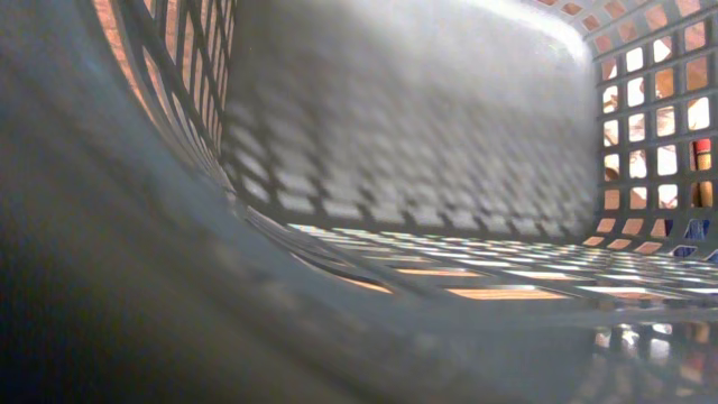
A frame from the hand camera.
**Question:** Which of these is closer to the viewer: the spot at (x=237, y=48) or the spot at (x=459, y=113)? Answer in a sentence.
**Answer:** That's the spot at (x=237, y=48).

**Question:** Which of these is closer to the viewer: the spot at (x=638, y=193) or the spot at (x=327, y=119)? Answer in a sentence.
**Answer:** That's the spot at (x=327, y=119).

**Question:** From the camera, how far is the spot at (x=406, y=165) in metres? Tell me briefly.
**Answer:** About 0.296 m from the camera.

**Question:** Give me the range from the camera to the spot at (x=390, y=218). (Unit: metres) Answer in a sentence.
**Answer:** It's roughly 0.286 m from the lens.

